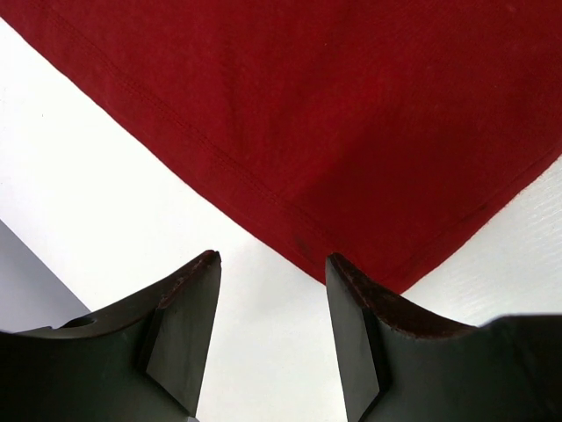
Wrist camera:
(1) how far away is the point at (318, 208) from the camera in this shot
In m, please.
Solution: 0.189 m.
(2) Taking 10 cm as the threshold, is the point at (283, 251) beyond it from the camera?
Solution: Yes.
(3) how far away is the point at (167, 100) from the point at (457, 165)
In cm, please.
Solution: 16.1 cm.
